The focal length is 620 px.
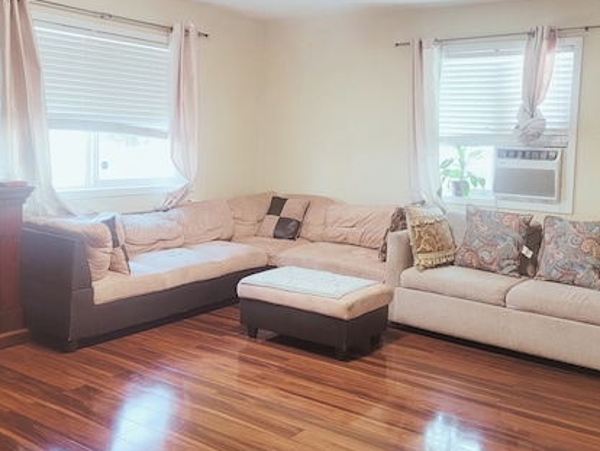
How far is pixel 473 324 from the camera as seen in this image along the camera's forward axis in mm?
4183

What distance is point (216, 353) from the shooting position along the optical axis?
4.13m

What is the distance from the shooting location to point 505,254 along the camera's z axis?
444 centimetres

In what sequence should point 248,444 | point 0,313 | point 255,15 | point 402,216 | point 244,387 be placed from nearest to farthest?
1. point 248,444
2. point 244,387
3. point 0,313
4. point 402,216
5. point 255,15

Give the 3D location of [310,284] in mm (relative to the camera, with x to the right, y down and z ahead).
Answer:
(77, 396, 4213)

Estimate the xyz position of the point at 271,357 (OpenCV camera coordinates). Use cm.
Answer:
(-18, 84, 405)

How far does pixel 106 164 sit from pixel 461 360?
10.4 ft

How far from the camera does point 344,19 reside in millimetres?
5827

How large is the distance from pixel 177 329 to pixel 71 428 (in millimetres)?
1589

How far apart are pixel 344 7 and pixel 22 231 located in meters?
3.21

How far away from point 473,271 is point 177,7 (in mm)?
3397

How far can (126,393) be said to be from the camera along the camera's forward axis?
3.48 metres

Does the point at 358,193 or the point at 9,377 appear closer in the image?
the point at 9,377

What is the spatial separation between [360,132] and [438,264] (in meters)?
1.78

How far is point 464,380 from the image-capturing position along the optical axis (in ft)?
12.2

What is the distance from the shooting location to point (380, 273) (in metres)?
4.77

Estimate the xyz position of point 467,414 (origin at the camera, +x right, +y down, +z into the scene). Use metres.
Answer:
(0.88, 0.98, 3.26)

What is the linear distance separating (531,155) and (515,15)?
114 cm

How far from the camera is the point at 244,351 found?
416 cm

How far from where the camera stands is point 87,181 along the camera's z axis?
5072 mm

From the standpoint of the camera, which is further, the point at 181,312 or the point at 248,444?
the point at 181,312

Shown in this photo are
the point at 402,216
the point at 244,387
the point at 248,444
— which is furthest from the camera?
the point at 402,216
